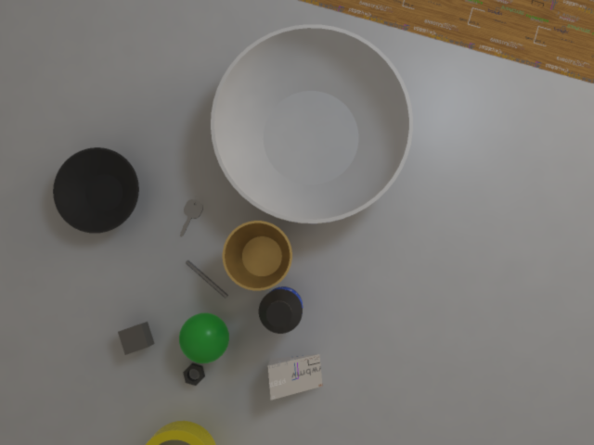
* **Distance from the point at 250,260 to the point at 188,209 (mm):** 113
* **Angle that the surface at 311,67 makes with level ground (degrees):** 42
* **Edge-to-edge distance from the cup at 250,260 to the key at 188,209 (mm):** 73
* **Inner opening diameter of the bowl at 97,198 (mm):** 111
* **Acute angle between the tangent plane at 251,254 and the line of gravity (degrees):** 90
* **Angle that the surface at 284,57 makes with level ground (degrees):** 56
